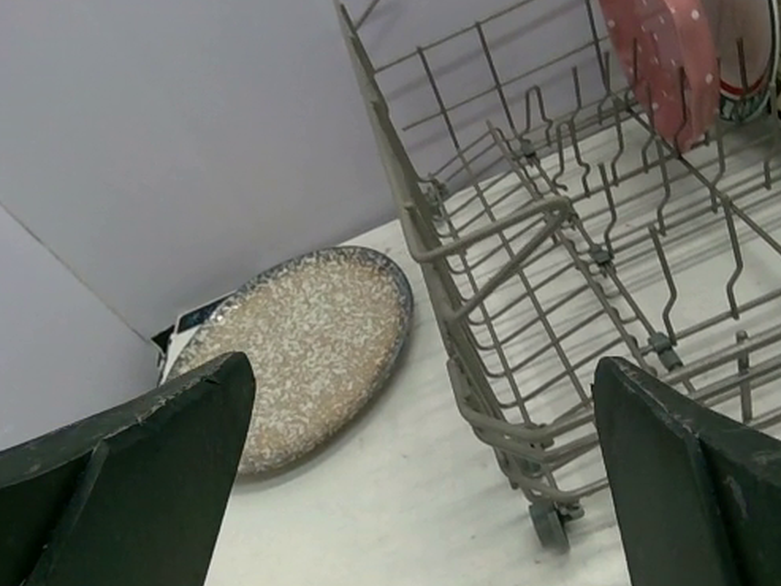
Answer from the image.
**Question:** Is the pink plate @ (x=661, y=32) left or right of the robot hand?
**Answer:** Right, that's it.

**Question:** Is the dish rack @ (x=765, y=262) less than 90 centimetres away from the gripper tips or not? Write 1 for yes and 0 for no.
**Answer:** 1

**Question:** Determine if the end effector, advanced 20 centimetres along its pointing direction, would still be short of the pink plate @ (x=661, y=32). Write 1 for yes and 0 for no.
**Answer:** 1

